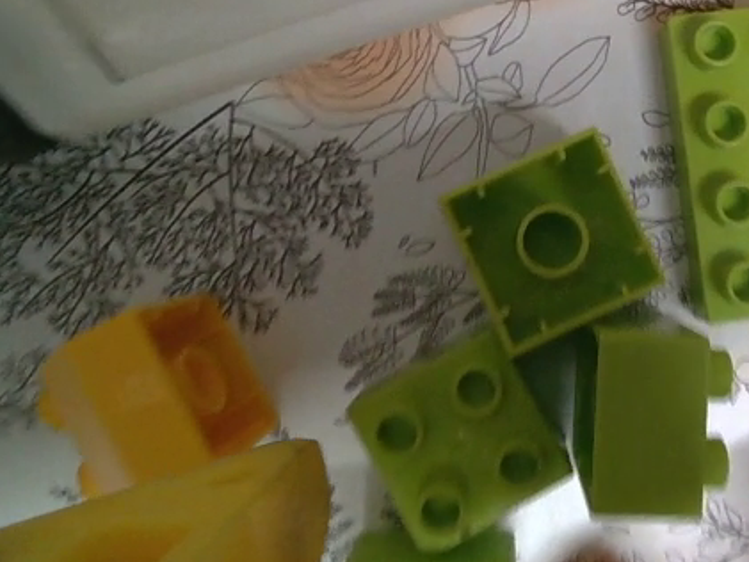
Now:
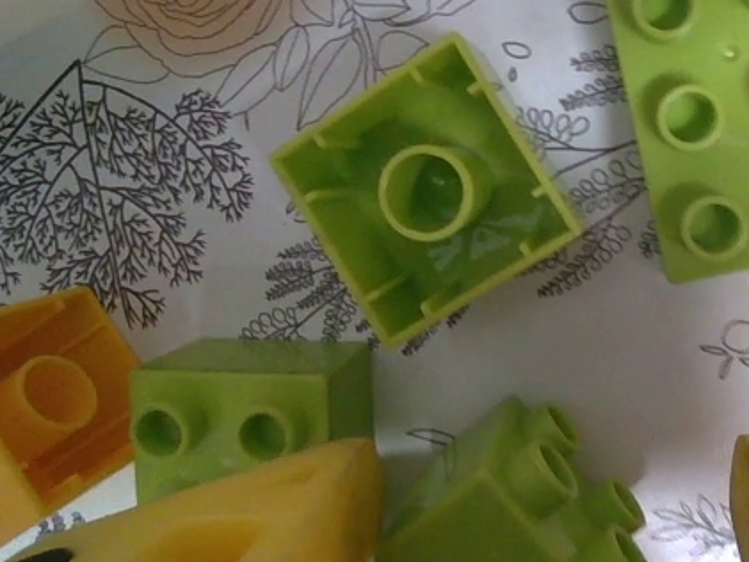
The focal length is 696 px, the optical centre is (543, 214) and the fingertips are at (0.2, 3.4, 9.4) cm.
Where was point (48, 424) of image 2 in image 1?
[201, 403]
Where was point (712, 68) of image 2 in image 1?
out of view
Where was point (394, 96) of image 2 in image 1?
[540, 167]
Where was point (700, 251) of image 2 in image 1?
[737, 300]
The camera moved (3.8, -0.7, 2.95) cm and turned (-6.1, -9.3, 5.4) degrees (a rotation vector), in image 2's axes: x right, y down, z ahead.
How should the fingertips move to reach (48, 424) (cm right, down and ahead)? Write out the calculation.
Match in image 1: (201, 403)
Lens distortion: small
With the camera's turn undone = (201, 403) rotated by (6.1, 9.3, -5.4) degrees = (352, 340)
Shift in x = 352 − 48 = 304 px
Pixels from centre = 352 − 543 = -191 px
Depth = (focal length × move right − pixels from centre × move ahead) ÷ shift = (696 × 3.8 − (-191) × 2.95) ÷ 304 = (2644.8 − (-563.45)) ÷ 304 = 3208.25 ÷ 304 = 10.6 cm
Right of the camera = (x − centre x) × depth ÷ focal length = (48 − 543) × 10.6 ÷ 696 = -7.5 cm
Down from the camera = (y − centre y) × depth ÷ focal length = (424 − 214) × 10.6 ÷ 696 = 3.2 cm
From the fingertips = (right, down, depth) − fingertips = (-7.5, 3.2, 10.6) − (0.2, 3.4, 9.4) = (-7.7, -0.2, 1.2) cm
Between the fingers? no
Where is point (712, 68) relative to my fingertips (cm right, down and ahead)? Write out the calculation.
Match in image 1: out of view, so can't triangulate
Estimated depth ≈ 10.0 cm
Right of the camera = (x − centre x) × depth ÷ focal length = (712 − 543) × 10.0 ÷ 696 = 2.4 cm
Down from the camera = (y − centre y) × depth ÷ focal length = (68 − 214) × 10.0 ÷ 696 = -2.1 cm
From the fingertips = (right, down, depth) − fingertips = (2.4, -2.1, 10.0) − (0.2, 3.4, 9.4) = (2.2, -5.5, 0.6) cm
Between the fingers? no
